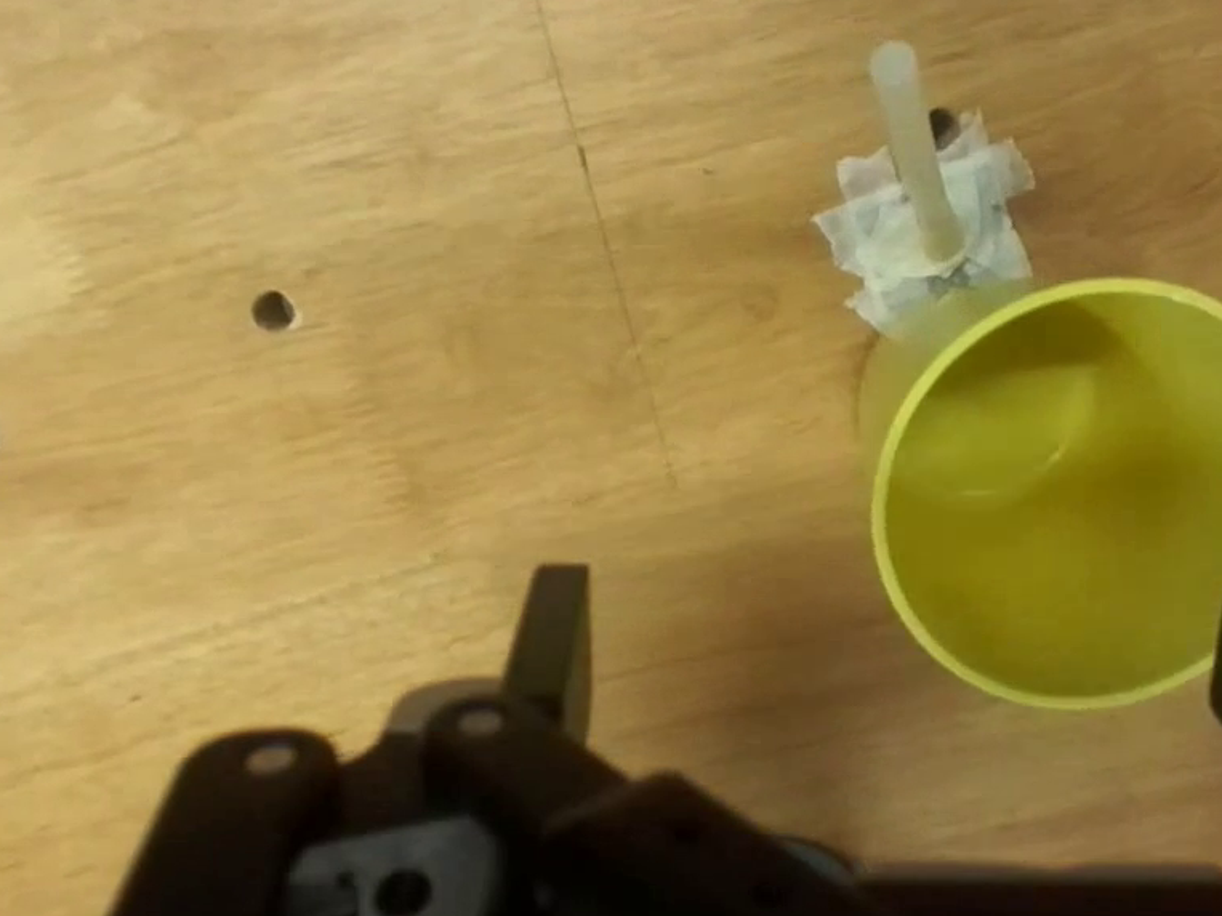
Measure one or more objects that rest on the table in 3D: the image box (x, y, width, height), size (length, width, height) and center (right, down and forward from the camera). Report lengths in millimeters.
translucent plastic stick: [870, 42, 96, 221]; [49, 8, 86]; [57, -54, 218] mm

